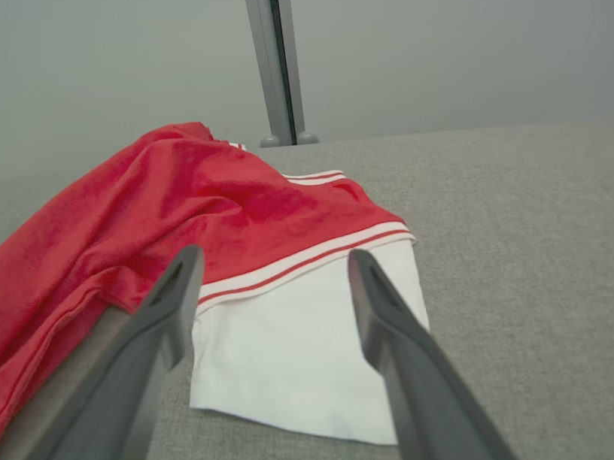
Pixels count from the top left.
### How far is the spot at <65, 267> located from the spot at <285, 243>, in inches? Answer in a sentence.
The segment joining the spot at <65, 267> and the spot at <285, 243> has a length of 5.1 in.

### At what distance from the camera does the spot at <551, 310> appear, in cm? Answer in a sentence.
Measured from the camera, the spot at <551, 310> is 19.5 cm away.

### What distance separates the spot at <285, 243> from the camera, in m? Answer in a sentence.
The camera is separated from the spot at <285, 243> by 0.237 m.

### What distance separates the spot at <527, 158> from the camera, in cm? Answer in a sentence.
The camera is separated from the spot at <527, 158> by 31.5 cm.

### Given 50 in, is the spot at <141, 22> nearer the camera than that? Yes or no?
Yes.

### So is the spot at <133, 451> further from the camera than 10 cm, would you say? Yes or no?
No.

